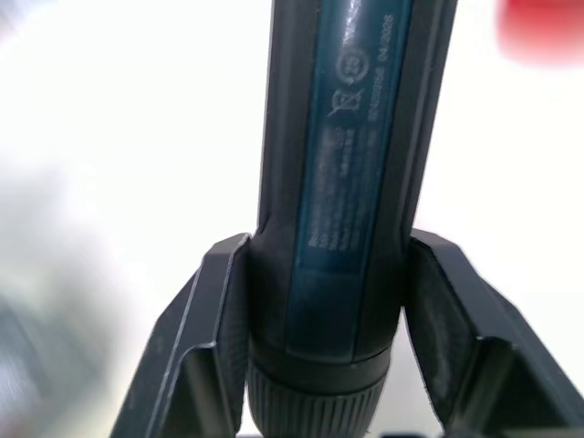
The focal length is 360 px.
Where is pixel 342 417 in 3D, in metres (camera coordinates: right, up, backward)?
(0.012, -0.046, -0.081)

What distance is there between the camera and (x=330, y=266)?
0.223ft

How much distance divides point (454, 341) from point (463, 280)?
1.1 centimetres

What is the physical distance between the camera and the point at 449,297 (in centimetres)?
6.7

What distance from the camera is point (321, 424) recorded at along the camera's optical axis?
0.267 ft

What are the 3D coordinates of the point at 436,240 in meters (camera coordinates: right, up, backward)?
(0.033, -0.006, -0.081)

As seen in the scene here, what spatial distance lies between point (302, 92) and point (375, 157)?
0.059 ft

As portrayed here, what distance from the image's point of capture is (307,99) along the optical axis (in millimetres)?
65

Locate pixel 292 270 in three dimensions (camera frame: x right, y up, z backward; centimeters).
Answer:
(0.0, -1.1, -7.0)

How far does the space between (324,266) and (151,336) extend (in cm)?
3.3

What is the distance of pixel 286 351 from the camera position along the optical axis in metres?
0.080

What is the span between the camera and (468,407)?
0.061 meters

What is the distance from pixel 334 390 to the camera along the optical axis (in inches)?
3.13

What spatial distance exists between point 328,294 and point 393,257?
0.015 m

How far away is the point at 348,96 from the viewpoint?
0.205 ft

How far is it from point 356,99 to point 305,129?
10 millimetres

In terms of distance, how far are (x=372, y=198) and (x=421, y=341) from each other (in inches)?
1.47

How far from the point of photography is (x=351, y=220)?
0.214 feet
